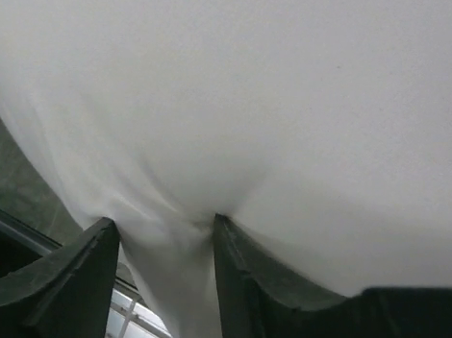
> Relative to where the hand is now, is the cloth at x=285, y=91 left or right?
right
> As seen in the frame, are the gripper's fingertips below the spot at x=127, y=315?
No
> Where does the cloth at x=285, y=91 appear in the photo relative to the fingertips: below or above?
Above
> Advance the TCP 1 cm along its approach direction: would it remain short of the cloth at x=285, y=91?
Yes
